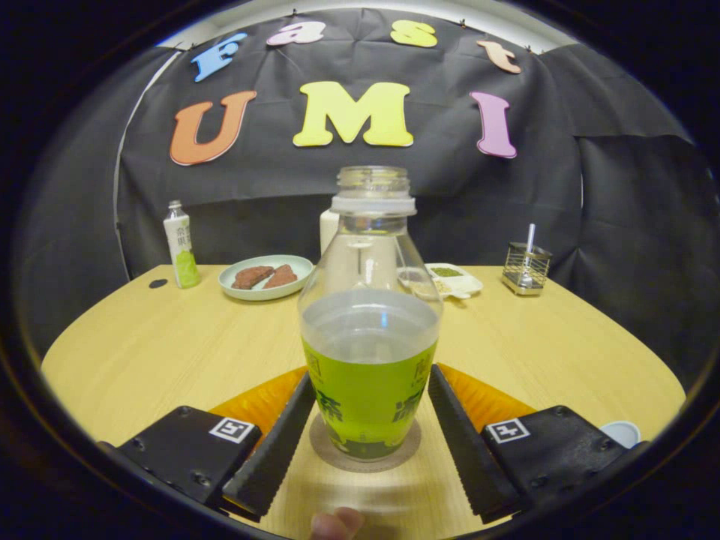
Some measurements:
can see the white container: yes
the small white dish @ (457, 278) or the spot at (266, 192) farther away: spot at (266, 192)
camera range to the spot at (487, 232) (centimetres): 62.9
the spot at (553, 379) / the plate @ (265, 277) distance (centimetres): 53.7
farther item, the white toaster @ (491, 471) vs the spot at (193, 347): white toaster not found
